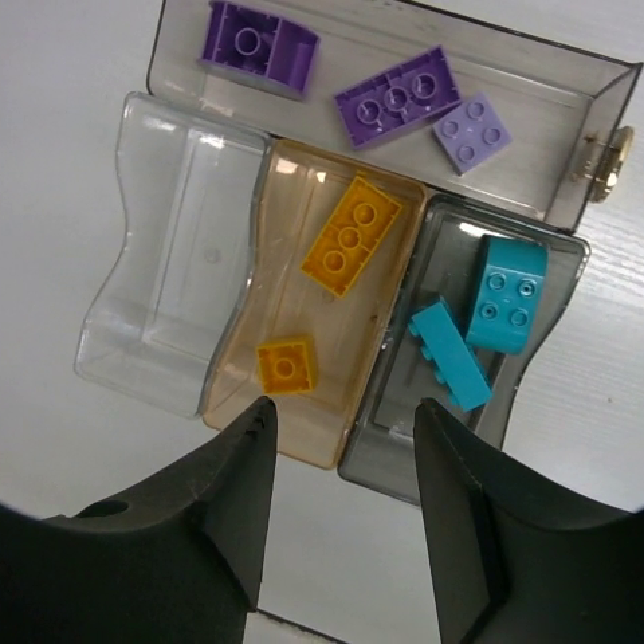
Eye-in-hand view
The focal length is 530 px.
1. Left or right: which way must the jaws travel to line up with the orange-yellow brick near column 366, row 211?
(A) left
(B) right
(B)
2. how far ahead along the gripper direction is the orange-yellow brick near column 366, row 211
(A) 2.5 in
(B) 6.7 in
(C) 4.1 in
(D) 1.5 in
(B)
